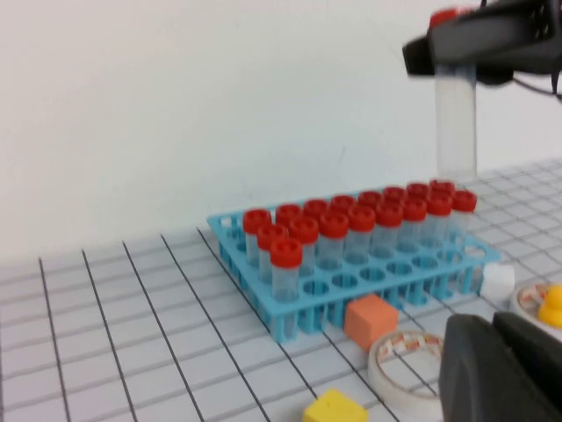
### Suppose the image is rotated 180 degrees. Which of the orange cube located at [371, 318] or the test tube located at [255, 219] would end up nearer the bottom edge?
The test tube.

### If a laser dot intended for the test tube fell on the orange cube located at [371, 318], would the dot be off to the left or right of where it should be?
Right.

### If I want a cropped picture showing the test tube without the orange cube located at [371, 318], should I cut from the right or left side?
Right.

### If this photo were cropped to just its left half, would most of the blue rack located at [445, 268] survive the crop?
No.

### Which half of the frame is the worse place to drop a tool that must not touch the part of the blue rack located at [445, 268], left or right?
Right.

